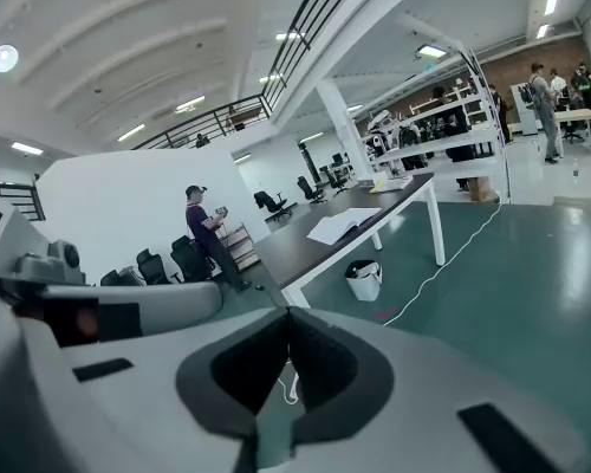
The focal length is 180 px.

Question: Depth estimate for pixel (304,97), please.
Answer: About 304 centimetres

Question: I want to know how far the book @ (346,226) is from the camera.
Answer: About 87 centimetres

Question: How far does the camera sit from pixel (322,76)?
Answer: About 234 centimetres

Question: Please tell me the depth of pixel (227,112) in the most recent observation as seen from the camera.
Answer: About 413 centimetres

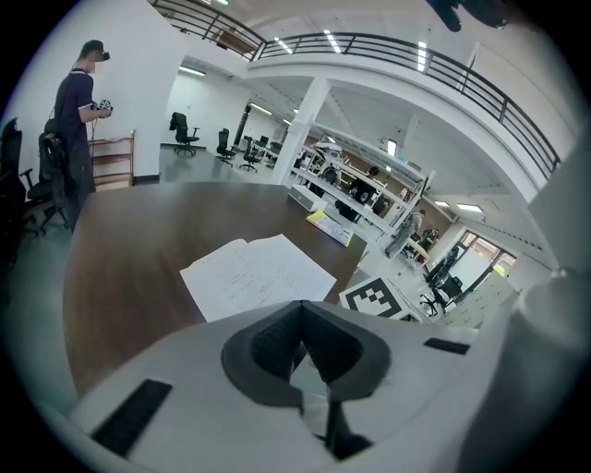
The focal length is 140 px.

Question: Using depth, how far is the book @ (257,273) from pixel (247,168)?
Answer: About 514 centimetres

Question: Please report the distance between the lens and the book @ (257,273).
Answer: About 33 centimetres

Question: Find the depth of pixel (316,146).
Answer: About 204 centimetres

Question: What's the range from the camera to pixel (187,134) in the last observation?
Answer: About 270 centimetres

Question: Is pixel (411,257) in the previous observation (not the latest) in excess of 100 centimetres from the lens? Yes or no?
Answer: Yes

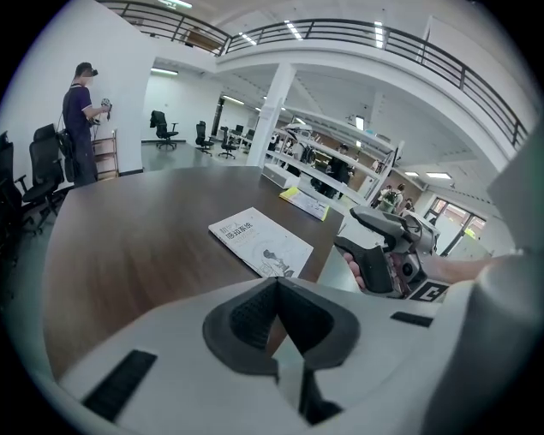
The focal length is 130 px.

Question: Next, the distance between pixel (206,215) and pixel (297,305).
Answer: About 39 centimetres

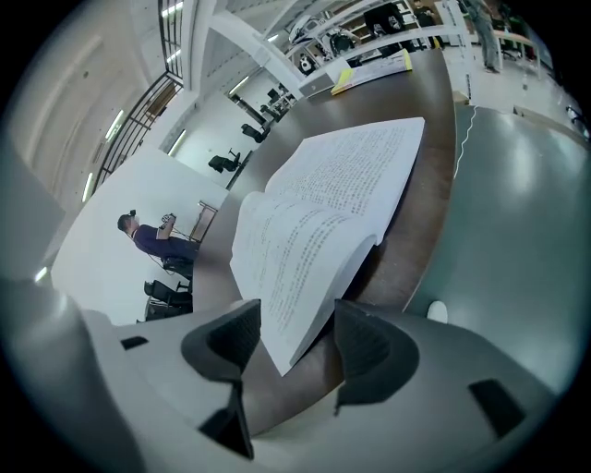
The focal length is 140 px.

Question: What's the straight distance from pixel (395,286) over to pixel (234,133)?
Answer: About 558 centimetres

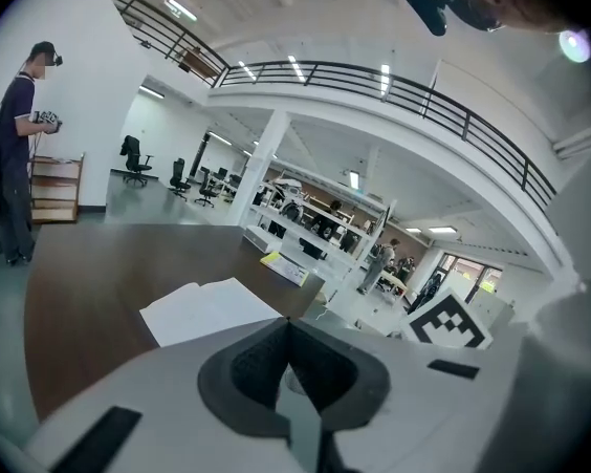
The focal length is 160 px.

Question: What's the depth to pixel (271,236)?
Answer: About 113 centimetres

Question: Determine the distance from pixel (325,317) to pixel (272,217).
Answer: About 171 centimetres

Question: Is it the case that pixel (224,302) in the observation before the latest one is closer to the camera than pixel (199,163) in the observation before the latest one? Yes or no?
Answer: Yes

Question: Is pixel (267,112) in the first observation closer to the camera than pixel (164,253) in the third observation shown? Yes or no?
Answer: No

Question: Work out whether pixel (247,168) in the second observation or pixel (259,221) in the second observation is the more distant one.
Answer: Pixel (247,168) in the second observation

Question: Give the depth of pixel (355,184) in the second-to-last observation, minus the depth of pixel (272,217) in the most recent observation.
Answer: -240 centimetres

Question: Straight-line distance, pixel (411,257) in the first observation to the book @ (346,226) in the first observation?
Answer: About 114 centimetres

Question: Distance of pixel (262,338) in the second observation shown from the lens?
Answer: About 6 centimetres

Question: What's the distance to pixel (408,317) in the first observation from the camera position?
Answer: About 109 centimetres

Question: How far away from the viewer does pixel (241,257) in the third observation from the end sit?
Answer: About 30 centimetres

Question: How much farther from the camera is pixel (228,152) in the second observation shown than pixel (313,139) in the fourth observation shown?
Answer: 377 centimetres

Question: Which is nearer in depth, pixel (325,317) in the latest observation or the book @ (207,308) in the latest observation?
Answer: The book @ (207,308) in the latest observation

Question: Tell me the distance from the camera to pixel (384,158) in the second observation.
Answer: About 174 centimetres

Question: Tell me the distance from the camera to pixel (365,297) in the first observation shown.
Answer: About 137 centimetres

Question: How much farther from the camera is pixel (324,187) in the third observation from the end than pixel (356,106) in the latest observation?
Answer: 137 centimetres

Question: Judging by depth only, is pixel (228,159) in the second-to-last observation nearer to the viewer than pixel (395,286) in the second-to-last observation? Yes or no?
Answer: No

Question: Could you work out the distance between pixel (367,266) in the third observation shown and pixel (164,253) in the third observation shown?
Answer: About 40 centimetres

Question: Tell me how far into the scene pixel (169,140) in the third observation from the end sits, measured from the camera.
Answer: About 303 centimetres

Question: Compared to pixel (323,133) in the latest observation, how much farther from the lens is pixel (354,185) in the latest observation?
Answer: About 100 centimetres

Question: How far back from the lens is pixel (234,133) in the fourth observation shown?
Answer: About 394 centimetres

